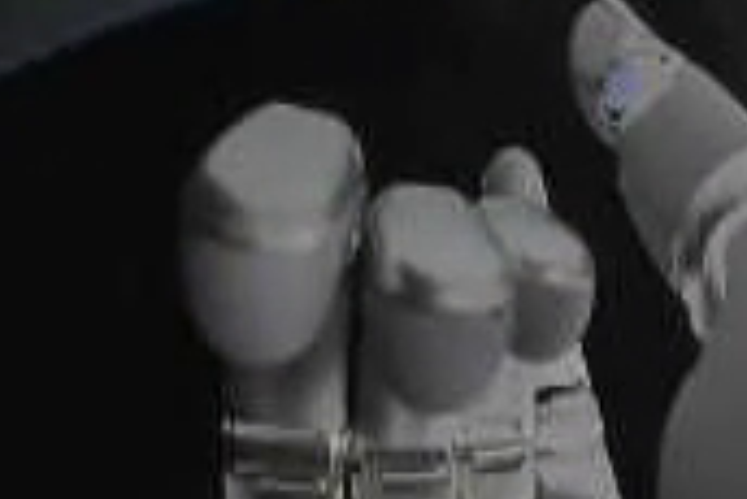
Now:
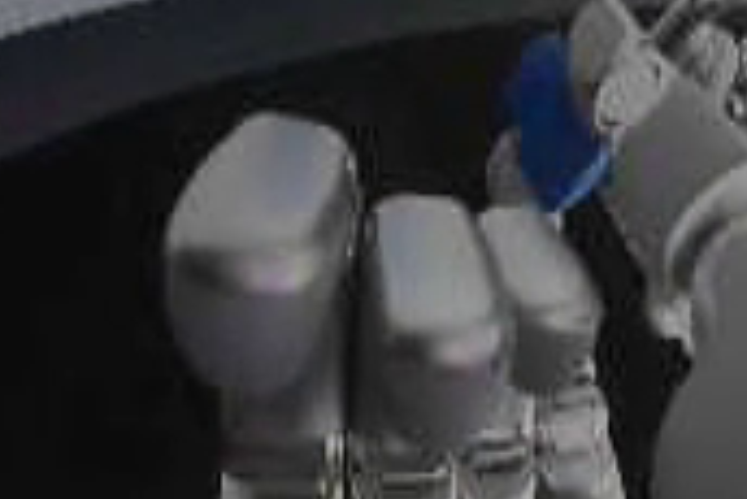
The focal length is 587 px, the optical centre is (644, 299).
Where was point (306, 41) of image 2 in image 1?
out of view
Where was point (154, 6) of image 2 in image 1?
out of view
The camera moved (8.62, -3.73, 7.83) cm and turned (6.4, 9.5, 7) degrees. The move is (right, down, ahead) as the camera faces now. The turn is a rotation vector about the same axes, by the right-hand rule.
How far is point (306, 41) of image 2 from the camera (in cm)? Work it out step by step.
Same point in image 1: out of view, so can't triangulate
Estimated depth ~ 27.5 cm
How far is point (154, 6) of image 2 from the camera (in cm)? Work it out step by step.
Same point in image 1: out of view, so can't triangulate
Estimated depth ~ 17.2 cm
